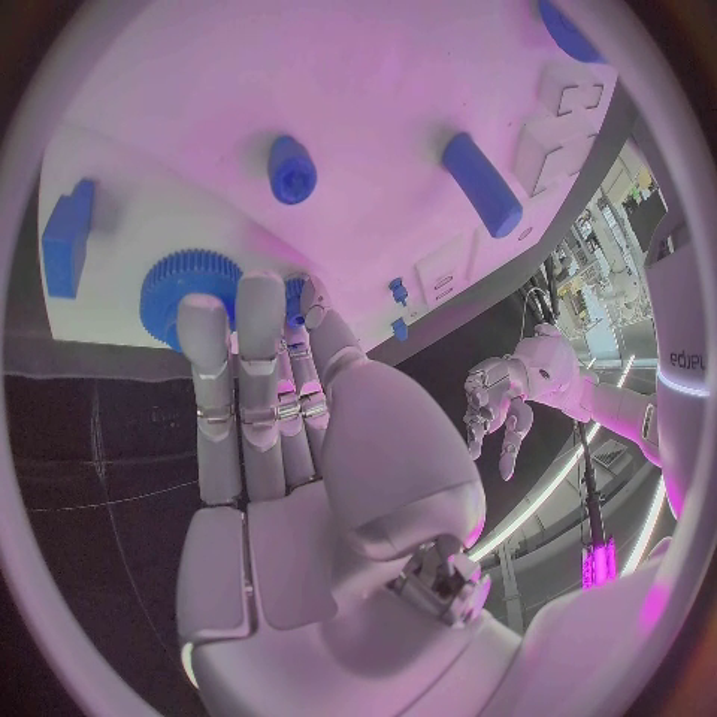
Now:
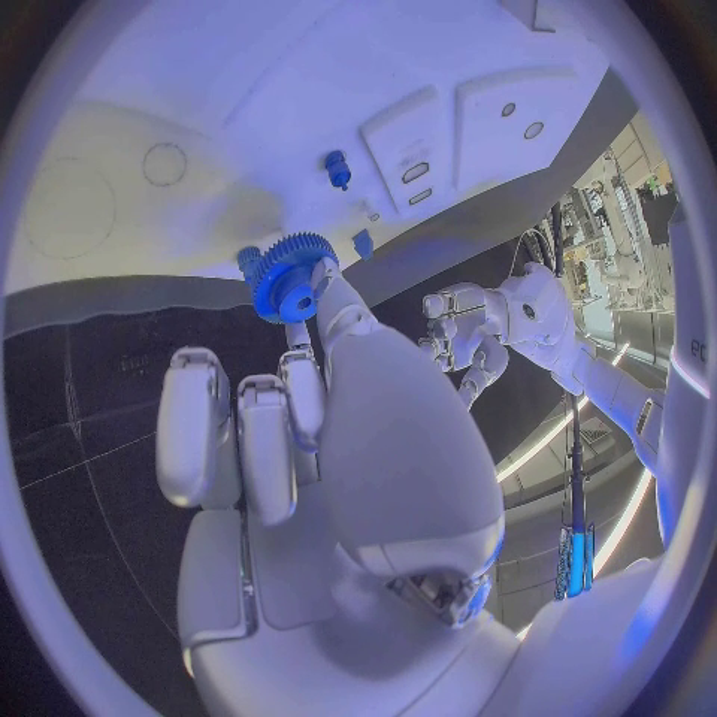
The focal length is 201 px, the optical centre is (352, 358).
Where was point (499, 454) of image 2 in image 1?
[517, 497]
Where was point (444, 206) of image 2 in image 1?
[459, 292]
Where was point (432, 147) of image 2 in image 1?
[457, 265]
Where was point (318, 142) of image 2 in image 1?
[389, 275]
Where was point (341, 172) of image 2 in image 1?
[401, 292]
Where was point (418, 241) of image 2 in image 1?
[437, 317]
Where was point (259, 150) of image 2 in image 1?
[354, 281]
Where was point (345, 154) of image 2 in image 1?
[403, 280]
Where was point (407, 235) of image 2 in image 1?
[429, 315]
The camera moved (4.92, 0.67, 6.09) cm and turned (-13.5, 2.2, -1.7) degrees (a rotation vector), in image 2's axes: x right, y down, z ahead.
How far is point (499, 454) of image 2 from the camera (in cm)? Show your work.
In image 1: (517, 497)
Lens distortion: too large to triangulate
Depth: about 109.8 cm
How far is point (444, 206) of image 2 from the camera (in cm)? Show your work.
In image 1: (459, 292)
Lens distortion: too large to triangulate
Depth: about 21.2 cm
